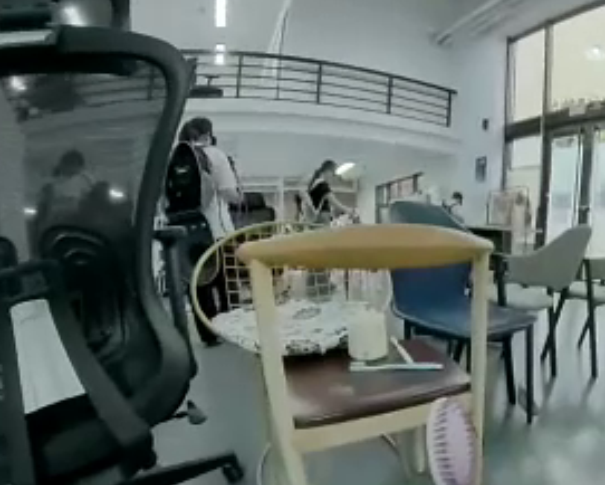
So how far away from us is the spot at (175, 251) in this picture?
It's 950 millimetres away.

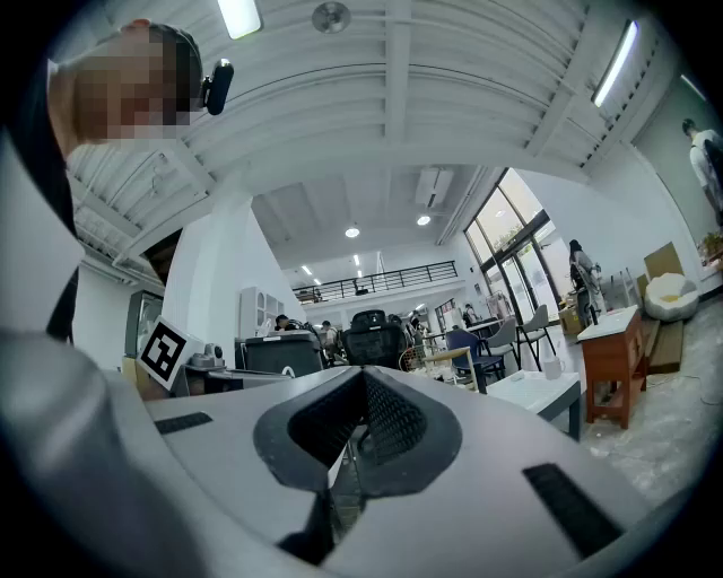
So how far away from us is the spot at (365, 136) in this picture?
It's 1251 millimetres away.

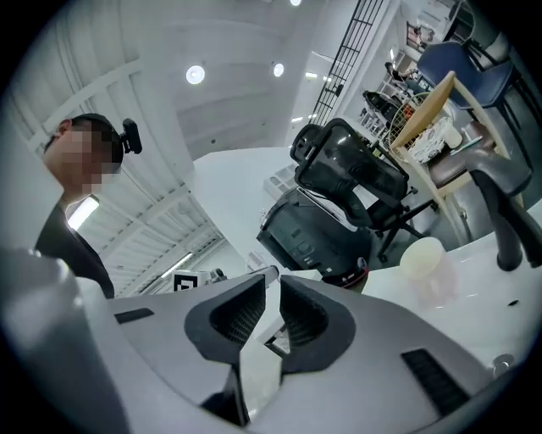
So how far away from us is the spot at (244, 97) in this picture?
It's 4075 millimetres away.

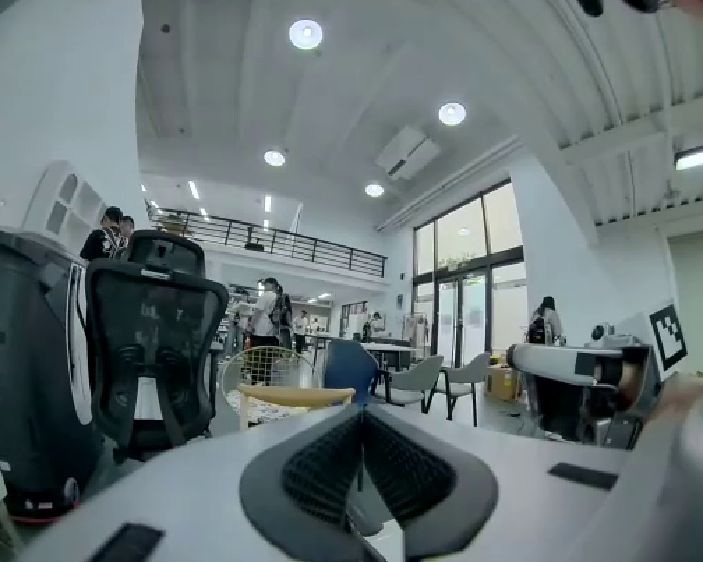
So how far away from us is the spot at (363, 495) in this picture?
It's 785 millimetres away.

